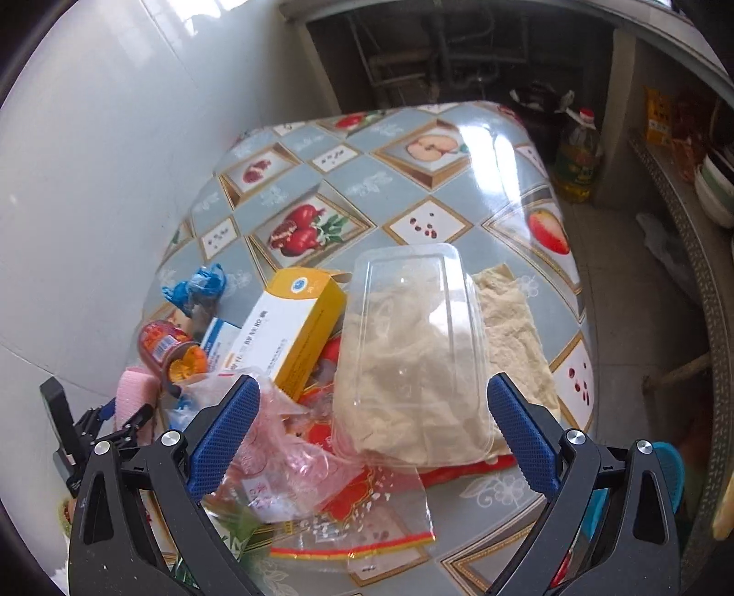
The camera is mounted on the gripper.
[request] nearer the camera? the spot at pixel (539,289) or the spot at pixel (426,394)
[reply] The spot at pixel (426,394).
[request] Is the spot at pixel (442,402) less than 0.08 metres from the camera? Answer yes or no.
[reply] No.
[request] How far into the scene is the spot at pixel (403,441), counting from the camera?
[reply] Around 0.157 metres.
